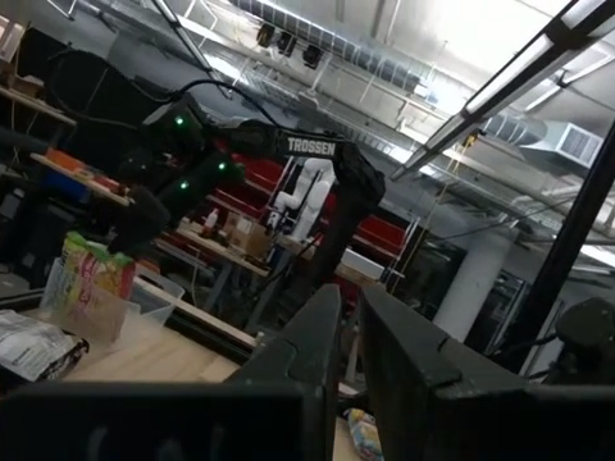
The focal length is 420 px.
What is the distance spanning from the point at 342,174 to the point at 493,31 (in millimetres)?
2749

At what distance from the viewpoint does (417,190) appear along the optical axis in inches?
188.52

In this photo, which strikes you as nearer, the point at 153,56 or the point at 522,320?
the point at 522,320

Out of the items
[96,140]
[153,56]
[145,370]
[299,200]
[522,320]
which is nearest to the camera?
[145,370]

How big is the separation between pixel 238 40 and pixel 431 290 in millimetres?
3417

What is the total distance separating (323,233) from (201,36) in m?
4.478

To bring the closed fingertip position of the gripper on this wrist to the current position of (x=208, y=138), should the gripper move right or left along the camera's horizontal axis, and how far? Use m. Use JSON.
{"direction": "left", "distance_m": 0.149}

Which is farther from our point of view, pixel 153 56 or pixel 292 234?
pixel 153 56

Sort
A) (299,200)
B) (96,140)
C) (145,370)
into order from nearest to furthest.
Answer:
(145,370)
(299,200)
(96,140)

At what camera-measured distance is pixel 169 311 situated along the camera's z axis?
0.736 m

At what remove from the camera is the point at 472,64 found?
330.8cm

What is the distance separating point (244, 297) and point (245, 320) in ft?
0.622

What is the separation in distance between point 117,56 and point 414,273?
4.231 m

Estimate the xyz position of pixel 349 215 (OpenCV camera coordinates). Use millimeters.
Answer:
(76, -26, 752)

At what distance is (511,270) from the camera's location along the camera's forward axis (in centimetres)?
466.4

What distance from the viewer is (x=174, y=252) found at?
349.8 centimetres

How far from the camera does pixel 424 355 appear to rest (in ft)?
0.219

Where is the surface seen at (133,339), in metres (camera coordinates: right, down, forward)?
(-0.269, 0.170, 0.645)

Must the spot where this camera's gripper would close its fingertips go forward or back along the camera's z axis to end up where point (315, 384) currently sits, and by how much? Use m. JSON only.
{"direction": "back", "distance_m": 0.052}

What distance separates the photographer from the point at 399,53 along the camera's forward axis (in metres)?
3.516

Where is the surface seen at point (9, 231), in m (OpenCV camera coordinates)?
(-2.088, 0.005, 2.929)

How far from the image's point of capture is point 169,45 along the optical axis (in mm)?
4759

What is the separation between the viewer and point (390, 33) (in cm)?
347.4

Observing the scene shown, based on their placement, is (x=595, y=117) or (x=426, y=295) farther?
(x=426, y=295)

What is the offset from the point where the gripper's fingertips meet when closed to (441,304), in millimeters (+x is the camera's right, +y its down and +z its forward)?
(1514, 821, 4578)

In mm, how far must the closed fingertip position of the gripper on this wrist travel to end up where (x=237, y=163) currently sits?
523

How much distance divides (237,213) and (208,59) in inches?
90.78
